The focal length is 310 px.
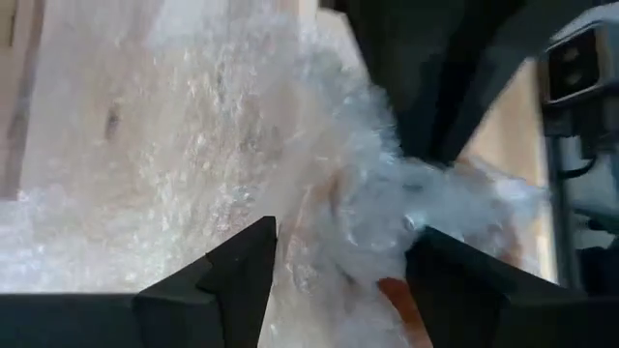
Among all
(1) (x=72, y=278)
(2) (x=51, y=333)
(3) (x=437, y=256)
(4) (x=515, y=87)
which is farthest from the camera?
(4) (x=515, y=87)

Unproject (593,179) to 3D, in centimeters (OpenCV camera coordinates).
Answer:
(21.3, 0.2, 23.4)

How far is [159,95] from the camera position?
222mm

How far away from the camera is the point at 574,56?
0.22 metres

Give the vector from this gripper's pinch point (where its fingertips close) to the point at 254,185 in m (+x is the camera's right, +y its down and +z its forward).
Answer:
(-0.050, -0.013, 0.111)

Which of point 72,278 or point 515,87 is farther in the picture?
point 515,87

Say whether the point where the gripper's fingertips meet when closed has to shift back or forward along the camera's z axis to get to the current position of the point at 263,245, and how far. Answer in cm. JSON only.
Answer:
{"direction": "back", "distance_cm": 2.4}

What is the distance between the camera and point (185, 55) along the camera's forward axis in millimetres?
229

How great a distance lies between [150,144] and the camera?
216 millimetres

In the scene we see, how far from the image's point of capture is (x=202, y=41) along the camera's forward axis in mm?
233

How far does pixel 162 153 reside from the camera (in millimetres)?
216

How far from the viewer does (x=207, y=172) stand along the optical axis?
0.22 metres

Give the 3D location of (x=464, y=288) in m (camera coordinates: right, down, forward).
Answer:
(0.034, 0.025, 0.069)

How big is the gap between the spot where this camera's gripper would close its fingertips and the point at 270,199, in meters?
0.12

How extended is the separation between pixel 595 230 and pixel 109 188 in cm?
35.1

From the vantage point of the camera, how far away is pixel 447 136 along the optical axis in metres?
0.11

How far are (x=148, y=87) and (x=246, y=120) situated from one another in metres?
0.07

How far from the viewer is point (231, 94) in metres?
0.23

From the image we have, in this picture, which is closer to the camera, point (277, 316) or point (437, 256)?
point (437, 256)

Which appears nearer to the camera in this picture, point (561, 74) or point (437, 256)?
point (437, 256)

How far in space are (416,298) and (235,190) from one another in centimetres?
15.3

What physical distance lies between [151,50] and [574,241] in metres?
0.34

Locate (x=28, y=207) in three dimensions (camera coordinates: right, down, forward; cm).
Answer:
(-18.2, 2.0, 19.9)

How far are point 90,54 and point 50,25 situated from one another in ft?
0.11

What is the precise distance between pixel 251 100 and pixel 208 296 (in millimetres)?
193

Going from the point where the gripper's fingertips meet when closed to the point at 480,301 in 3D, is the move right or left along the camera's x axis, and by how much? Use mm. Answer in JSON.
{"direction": "right", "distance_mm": 25}

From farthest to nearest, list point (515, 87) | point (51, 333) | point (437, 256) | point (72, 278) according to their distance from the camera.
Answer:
point (515, 87) > point (72, 278) > point (437, 256) > point (51, 333)
